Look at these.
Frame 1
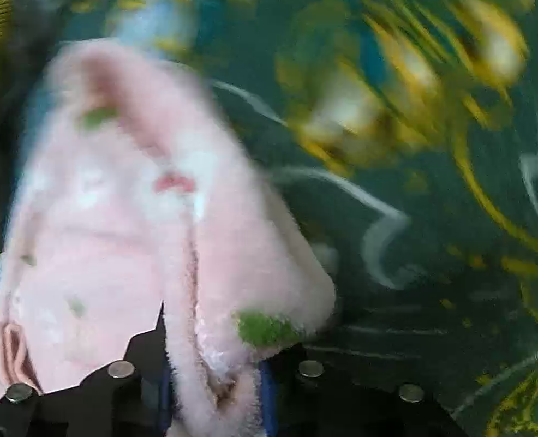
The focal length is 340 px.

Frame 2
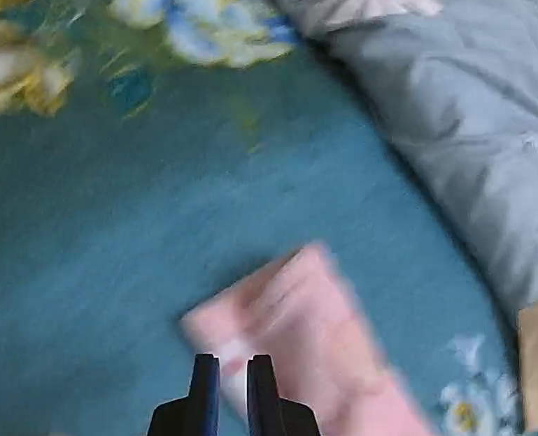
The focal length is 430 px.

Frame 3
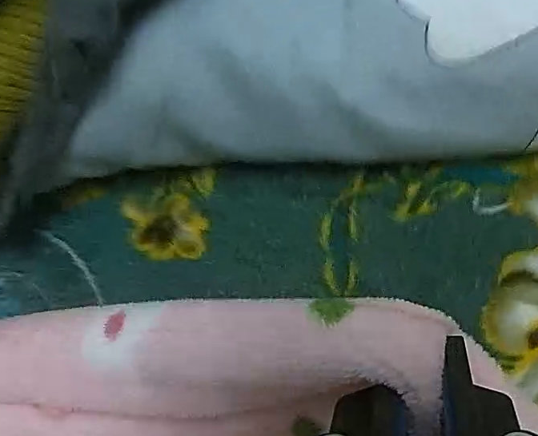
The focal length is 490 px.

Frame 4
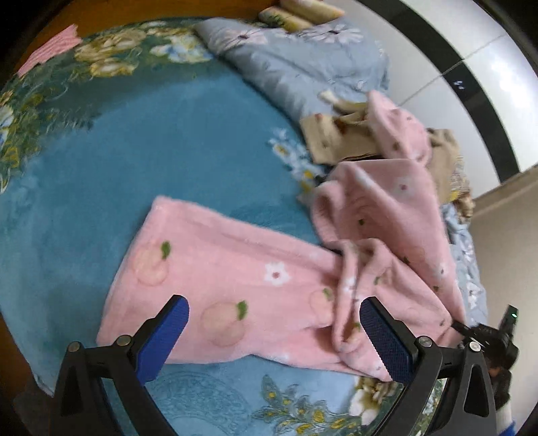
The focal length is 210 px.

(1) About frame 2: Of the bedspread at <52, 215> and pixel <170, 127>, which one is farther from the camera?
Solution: pixel <170, 127>
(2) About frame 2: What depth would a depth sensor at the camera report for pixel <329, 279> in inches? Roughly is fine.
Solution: around 9 in
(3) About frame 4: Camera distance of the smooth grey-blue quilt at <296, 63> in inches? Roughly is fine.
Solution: around 16 in
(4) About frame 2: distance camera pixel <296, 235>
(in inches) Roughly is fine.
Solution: around 11 in
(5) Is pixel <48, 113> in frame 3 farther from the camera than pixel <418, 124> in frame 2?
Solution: no
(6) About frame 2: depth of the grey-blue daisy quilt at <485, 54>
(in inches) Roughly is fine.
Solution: around 14 in
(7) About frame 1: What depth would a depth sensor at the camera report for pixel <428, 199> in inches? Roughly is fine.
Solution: around 5 in
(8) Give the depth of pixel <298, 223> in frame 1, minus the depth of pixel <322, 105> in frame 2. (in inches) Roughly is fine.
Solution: -8 in
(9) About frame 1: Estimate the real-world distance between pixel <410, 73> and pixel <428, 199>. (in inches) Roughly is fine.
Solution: around 2 in
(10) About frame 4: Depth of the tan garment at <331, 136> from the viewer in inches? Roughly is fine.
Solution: around 15 in
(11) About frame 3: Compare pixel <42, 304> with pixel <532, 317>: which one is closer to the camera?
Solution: pixel <532, 317>
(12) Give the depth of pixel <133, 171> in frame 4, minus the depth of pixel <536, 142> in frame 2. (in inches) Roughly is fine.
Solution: -5 in
